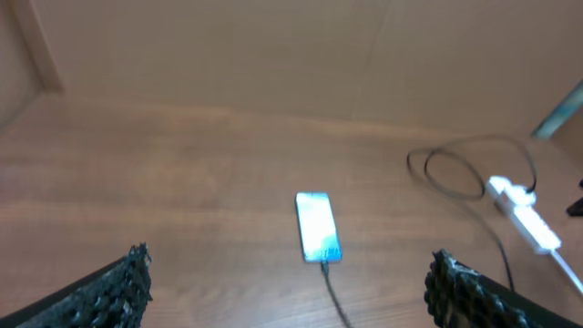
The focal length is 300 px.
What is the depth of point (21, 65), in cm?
72.9
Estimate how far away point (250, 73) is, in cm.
80.6
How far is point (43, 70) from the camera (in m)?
0.765
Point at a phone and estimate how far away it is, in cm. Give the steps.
Position in the image: (321, 241)
Opposite edges: (300, 230), (335, 223)
Size in the image = √((335 − 300)² + (230 − 223)²) = 36 px
Actual size ≈ 7.6 cm
Distance from the camera = focal length × actual size ÷ size in the image = 300 × 7.6 ÷ 36 = 63.3 cm
